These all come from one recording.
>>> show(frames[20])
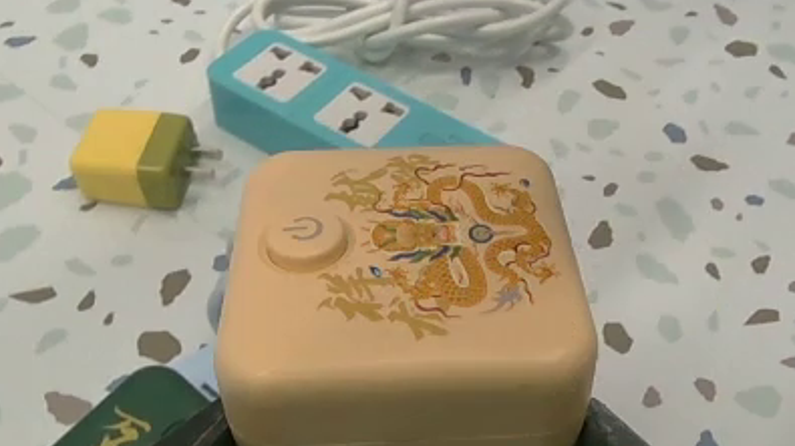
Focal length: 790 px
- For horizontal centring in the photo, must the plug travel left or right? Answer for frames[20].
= right
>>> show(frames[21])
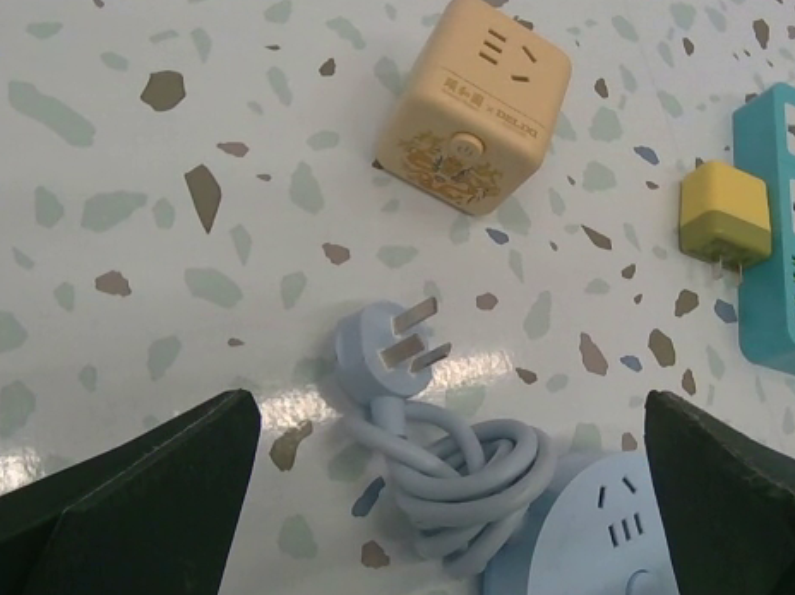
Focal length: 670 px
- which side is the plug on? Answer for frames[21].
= right
